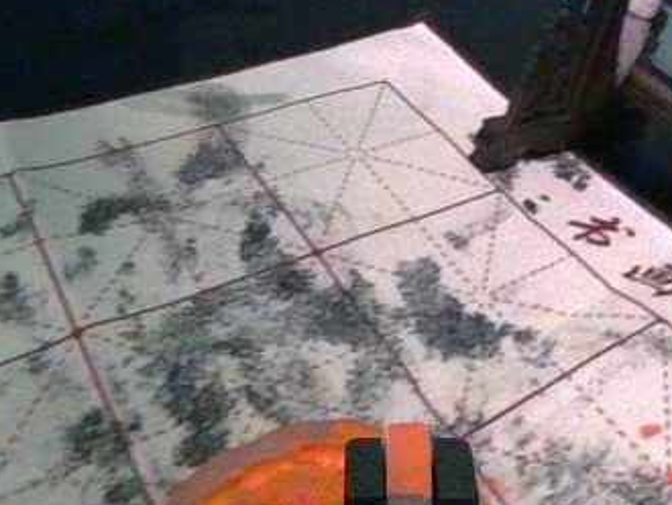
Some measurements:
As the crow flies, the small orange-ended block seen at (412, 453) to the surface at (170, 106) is 28.0cm.
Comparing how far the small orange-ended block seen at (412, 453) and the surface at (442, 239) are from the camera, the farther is the surface at (442, 239).
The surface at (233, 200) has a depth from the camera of 35.3cm.
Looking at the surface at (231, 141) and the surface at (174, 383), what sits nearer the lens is the surface at (174, 383).
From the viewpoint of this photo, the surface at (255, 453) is 24.9cm away.
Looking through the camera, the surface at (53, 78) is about 40.9cm away.
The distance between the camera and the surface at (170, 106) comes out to 39.9cm.
